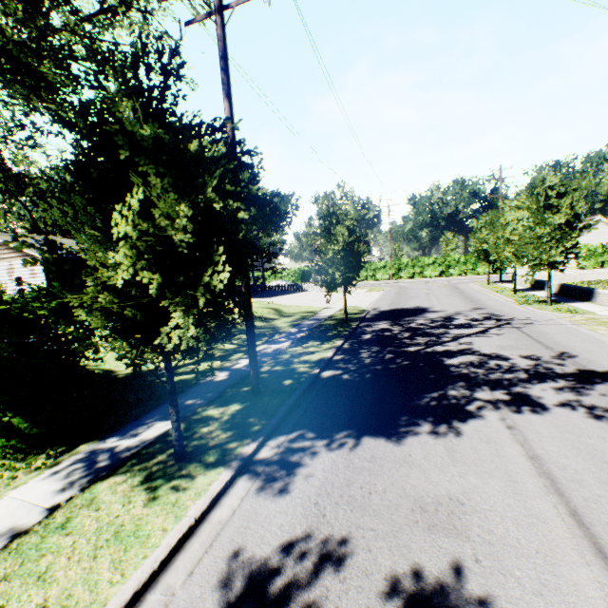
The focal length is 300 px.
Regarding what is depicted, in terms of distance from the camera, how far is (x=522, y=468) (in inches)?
180

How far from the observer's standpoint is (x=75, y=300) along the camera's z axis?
15.1 feet

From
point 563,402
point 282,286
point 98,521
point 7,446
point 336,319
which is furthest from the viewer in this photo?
point 282,286

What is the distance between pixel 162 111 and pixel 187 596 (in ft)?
21.1

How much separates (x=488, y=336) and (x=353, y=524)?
34.6 feet

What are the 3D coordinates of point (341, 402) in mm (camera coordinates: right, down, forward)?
(897, 2350, 7266)

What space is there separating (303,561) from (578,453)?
459 centimetres

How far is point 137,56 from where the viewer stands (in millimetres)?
3998

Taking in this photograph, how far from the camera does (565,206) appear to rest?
15133mm

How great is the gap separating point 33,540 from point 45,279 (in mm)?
20372

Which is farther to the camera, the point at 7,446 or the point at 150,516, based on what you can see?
the point at 7,446

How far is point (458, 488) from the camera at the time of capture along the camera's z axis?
14.0 ft

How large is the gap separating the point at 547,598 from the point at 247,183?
6.64 metres

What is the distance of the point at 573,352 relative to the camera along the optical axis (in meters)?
9.36

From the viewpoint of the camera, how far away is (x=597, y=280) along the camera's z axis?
2703cm

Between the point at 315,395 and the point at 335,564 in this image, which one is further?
the point at 315,395

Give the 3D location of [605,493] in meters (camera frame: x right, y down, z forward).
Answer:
(3.97, 2.49, 4.00)

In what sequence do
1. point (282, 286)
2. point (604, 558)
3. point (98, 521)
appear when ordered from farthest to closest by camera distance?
point (282, 286) > point (98, 521) > point (604, 558)

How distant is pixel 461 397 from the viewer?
7.00 metres

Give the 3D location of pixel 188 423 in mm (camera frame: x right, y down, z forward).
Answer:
(-2493, 2575, 6566)

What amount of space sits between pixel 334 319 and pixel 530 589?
14.8 metres

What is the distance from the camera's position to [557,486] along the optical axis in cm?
417

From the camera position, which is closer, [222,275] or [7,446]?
[222,275]
